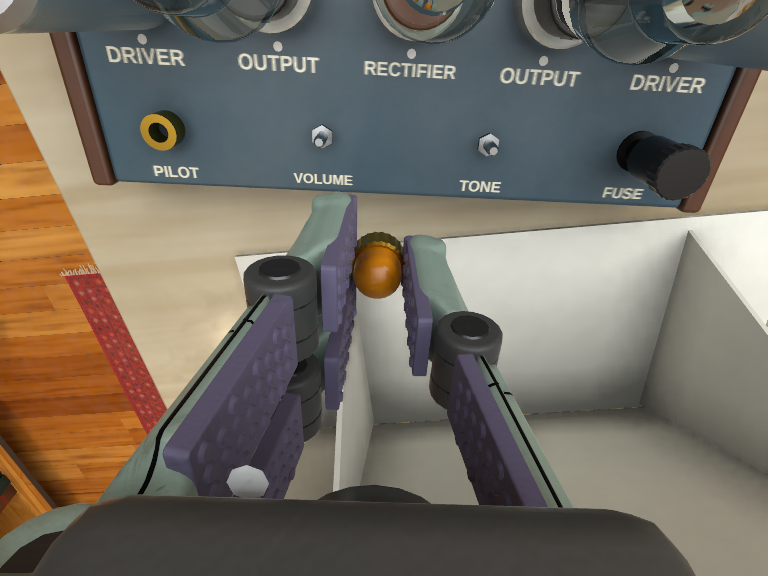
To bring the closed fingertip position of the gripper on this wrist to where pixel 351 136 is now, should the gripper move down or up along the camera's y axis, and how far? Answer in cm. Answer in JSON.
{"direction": "up", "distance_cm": 8.1}

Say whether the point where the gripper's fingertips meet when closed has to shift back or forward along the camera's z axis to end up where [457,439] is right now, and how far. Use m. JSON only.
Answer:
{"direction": "back", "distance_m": 0.041}

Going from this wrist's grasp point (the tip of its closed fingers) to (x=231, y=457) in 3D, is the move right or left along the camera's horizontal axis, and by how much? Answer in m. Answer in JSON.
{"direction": "left", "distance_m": 0.021}

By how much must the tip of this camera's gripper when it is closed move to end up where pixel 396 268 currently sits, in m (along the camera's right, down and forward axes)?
(0.005, -0.005, 0.001)

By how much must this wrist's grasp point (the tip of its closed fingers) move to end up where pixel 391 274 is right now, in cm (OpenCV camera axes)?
(0.4, -0.3, 0.0)

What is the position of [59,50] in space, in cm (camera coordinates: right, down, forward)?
(-15.9, -11.7, 21.6)

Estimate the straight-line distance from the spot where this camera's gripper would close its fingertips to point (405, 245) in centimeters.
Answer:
1.8

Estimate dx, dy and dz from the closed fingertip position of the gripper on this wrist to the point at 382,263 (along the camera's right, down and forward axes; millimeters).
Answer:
(1, -6, -1)

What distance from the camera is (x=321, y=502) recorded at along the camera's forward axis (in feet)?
0.07

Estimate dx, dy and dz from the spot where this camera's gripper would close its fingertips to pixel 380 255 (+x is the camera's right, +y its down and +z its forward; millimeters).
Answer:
(1, -9, 1)

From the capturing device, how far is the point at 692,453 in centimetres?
30.7

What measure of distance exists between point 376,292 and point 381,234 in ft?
0.07

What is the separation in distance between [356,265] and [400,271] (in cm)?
1.4

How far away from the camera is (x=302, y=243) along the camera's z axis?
0.345 feet

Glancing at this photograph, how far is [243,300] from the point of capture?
0.36 metres

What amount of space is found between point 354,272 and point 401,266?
0.053 feet

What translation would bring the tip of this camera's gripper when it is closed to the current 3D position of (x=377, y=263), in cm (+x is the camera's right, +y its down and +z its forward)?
(0.0, -0.6, -0.1)

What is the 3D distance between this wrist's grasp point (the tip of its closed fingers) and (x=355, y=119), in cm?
13.6

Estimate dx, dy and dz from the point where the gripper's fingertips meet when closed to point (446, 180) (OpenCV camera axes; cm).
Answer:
(3.7, -6.0, 11.9)

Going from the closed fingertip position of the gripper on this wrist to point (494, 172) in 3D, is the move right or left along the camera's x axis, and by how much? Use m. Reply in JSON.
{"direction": "right", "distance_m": 0.064}
